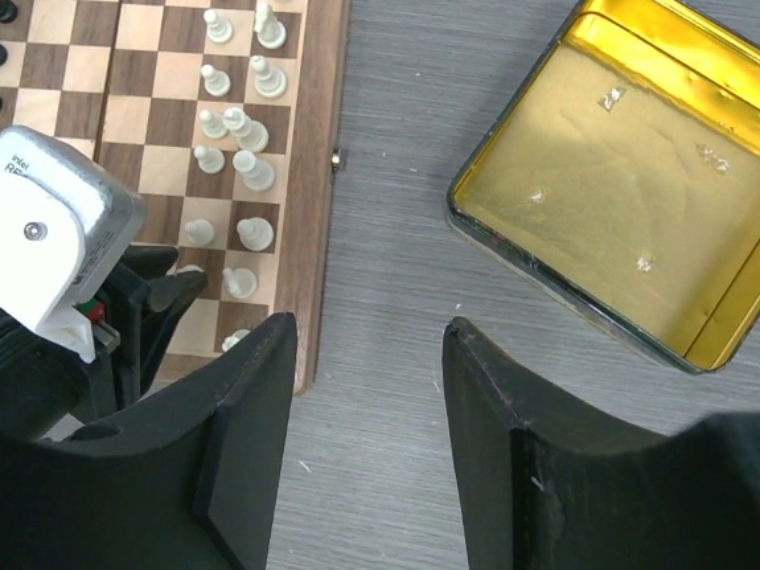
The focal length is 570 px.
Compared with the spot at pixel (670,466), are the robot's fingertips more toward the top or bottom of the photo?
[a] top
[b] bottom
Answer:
a
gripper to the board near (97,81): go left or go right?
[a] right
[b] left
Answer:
b
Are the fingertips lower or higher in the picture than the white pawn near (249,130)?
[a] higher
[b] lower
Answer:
b
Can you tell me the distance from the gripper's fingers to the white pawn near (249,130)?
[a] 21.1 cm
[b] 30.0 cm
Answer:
a
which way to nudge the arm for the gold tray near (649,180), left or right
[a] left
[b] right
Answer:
b
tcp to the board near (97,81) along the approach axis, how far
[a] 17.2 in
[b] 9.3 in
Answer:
b
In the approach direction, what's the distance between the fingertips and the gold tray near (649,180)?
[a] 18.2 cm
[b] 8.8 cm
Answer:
a
